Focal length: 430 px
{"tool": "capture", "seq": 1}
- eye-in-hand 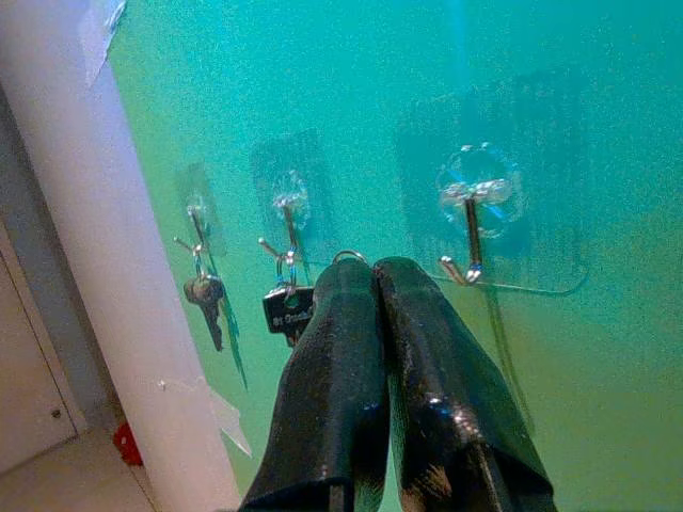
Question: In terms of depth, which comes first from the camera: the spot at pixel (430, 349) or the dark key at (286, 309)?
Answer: spot at pixel (430, 349)

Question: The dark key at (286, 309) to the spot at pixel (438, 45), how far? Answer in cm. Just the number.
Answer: 12.5

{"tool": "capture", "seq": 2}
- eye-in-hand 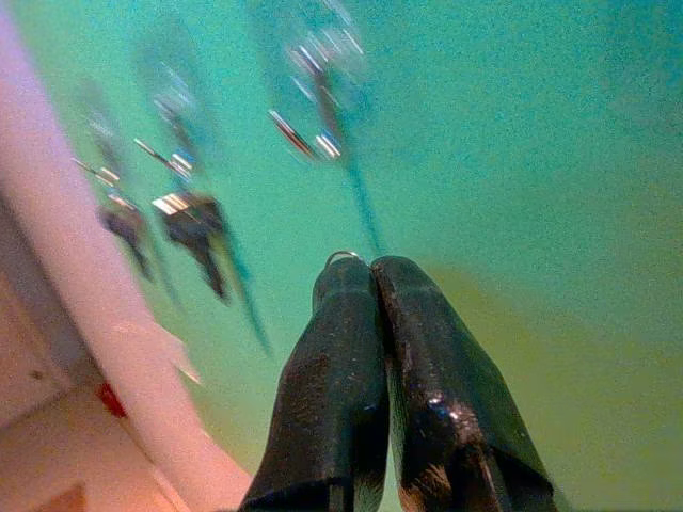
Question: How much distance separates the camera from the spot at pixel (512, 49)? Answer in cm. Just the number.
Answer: 8.3

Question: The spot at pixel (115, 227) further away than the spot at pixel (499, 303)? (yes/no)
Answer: Yes.

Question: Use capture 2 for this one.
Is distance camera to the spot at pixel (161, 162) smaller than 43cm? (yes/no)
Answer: Yes.

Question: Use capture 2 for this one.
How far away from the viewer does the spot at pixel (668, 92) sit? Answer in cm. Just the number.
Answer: 7.0

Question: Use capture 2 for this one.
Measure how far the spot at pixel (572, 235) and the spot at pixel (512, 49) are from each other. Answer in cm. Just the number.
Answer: 4.0

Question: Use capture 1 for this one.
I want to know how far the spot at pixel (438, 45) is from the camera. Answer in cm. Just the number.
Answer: 11.6

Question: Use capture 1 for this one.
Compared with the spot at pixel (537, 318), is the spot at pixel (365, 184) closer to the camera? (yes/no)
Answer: No.

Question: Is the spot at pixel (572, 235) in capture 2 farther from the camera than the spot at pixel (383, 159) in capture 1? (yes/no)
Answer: No.

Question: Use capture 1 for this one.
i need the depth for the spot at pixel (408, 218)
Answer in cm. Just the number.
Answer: 14.3

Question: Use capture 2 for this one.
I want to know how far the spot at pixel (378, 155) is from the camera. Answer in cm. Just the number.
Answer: 11.5

